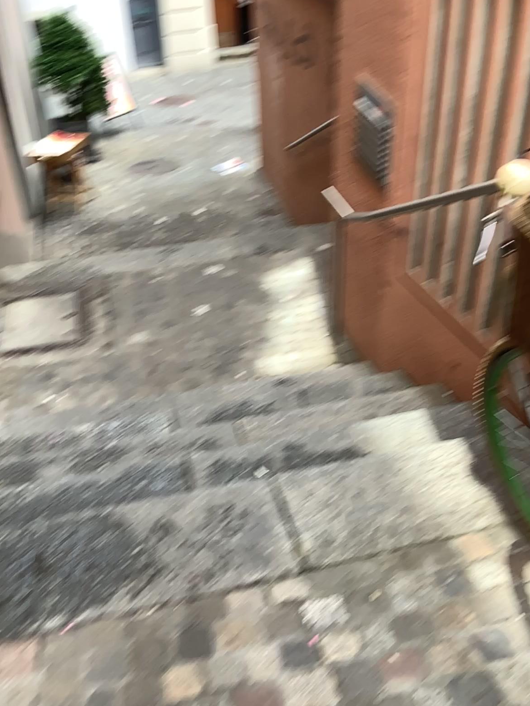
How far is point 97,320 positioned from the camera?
4.66 m

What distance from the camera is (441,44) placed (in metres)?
2.61

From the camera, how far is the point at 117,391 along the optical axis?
12.7ft

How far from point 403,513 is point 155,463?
943 millimetres

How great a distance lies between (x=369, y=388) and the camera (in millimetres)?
3321

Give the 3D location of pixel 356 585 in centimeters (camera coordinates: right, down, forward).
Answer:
(23, 60, 184)

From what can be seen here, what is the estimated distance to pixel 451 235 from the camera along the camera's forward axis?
2.81m

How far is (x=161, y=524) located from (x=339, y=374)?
180cm

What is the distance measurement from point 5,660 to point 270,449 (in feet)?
3.78

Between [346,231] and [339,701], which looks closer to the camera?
[339,701]

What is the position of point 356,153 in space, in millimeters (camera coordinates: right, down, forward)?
(418, -915, 3353)

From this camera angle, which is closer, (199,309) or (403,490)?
(403,490)

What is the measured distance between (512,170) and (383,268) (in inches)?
61.1

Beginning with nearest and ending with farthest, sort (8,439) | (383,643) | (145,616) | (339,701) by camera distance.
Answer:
(339,701)
(383,643)
(145,616)
(8,439)

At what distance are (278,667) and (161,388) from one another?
7.85ft

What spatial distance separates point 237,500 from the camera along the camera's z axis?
2.14m

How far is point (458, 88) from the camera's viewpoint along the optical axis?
8.38ft

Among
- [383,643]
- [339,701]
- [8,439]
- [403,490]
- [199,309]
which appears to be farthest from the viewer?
[199,309]

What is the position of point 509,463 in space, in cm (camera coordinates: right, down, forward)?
(77, 35, 227)

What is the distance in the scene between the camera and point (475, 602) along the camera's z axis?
1.77 meters

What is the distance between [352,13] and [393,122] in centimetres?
91

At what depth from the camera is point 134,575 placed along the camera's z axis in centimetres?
191

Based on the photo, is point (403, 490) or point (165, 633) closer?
point (165, 633)
